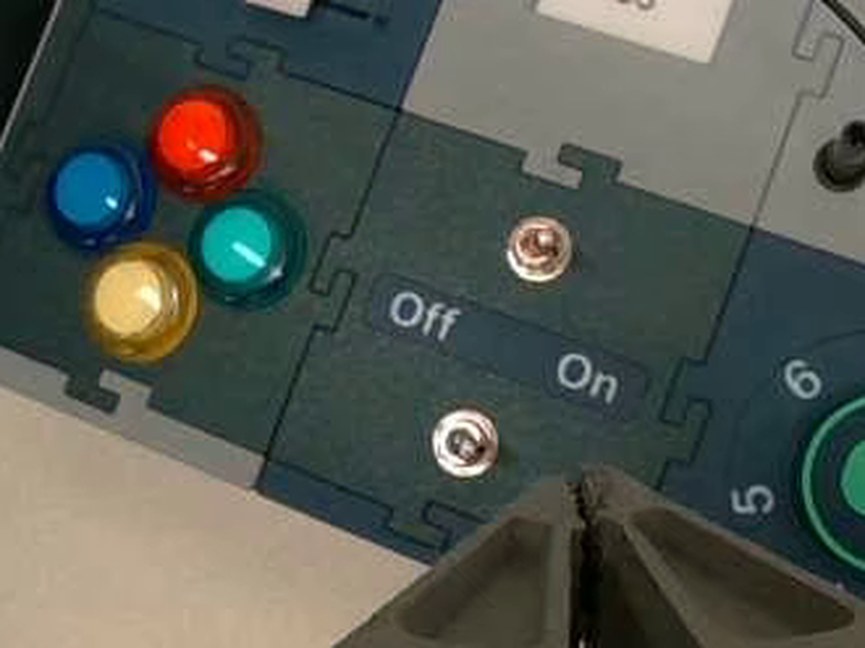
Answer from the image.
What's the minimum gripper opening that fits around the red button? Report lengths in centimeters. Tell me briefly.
3.0 cm, roughly.
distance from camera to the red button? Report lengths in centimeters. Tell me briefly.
Roughly 30.4 cm from the viewpoint.
